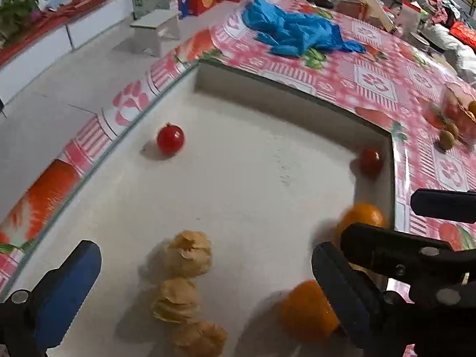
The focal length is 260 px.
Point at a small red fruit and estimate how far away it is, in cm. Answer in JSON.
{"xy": [169, 137], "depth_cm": 20.0}
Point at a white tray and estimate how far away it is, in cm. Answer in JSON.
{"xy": [262, 176], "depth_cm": 20.3}
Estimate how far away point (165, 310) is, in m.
0.12
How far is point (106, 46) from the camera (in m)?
1.40
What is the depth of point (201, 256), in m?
0.14
